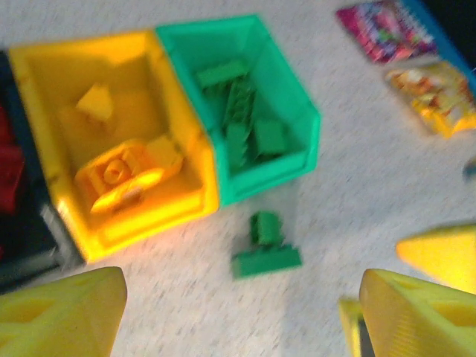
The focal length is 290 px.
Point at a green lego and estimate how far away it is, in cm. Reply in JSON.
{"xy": [266, 259], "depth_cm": 27.0}
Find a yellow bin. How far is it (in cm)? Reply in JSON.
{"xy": [124, 148], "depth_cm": 23.5}
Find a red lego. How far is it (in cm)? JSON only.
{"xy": [12, 160], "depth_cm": 25.1}
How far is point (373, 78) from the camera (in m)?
0.452
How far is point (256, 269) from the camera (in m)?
0.265
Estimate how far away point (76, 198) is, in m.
0.213
